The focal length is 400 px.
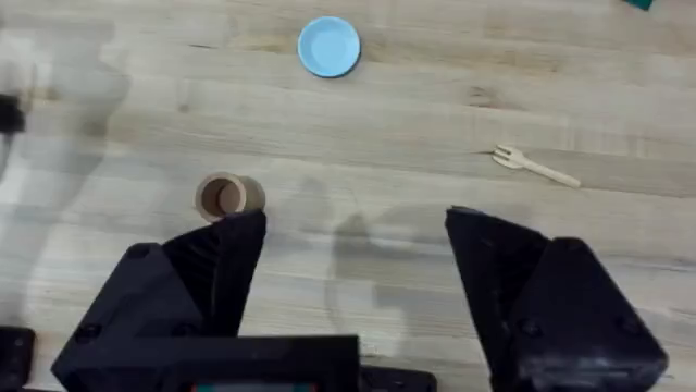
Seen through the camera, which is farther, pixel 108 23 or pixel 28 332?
pixel 108 23

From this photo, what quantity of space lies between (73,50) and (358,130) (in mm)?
386

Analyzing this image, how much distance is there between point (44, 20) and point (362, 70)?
1.390 ft

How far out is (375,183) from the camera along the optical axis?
0.502 metres

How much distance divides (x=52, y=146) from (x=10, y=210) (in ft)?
0.314

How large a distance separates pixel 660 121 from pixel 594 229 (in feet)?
0.539

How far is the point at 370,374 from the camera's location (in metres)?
0.478

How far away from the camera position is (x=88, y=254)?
49.8cm

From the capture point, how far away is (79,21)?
1.710ft

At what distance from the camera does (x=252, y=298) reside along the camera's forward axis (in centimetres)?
49.3

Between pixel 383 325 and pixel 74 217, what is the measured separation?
0.411 m

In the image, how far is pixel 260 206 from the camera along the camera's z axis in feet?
1.592

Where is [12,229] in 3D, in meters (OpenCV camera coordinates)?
(-0.429, 0.049, 0.501)

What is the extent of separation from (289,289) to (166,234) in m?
0.170

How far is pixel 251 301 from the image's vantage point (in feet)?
1.616

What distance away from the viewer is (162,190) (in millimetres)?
504

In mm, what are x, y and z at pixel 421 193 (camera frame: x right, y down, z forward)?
(86, 4, 501)

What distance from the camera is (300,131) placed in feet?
1.666

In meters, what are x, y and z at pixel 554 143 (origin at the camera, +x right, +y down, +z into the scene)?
(0.256, -0.060, 0.505)
